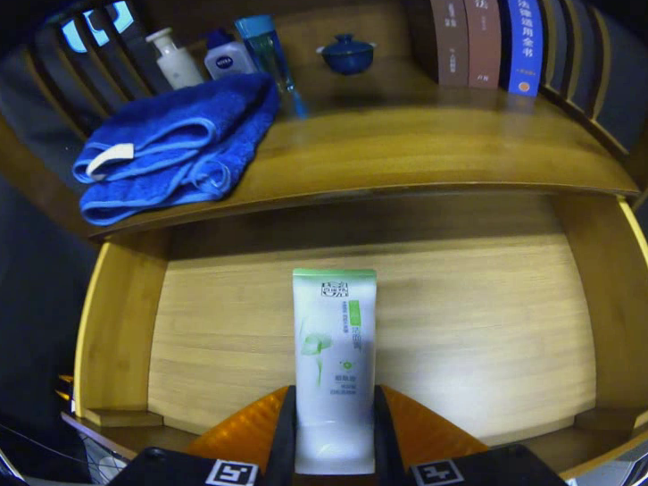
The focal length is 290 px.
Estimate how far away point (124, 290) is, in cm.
25.9
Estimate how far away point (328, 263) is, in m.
0.30
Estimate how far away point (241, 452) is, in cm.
7.7
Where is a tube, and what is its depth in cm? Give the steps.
Location: (334, 355)
Endpoints: (295, 372), (374, 372)
Apparent size = 374 - 295 = 79 px
Real size ≈ 3.5 cm
Distance from the camera = focal length * real size / apparent size = 290 * 3.5 / 79 = 12.8 cm
